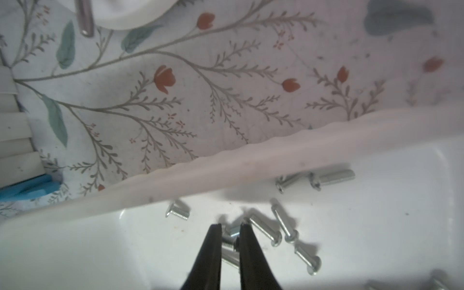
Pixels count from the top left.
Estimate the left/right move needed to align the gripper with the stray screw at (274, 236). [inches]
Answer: 1.2 inches right
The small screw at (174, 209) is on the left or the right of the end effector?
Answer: left
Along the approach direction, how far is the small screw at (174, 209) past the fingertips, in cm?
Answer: 2.3 centimeters
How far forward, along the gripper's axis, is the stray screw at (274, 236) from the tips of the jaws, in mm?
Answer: 11 millimeters
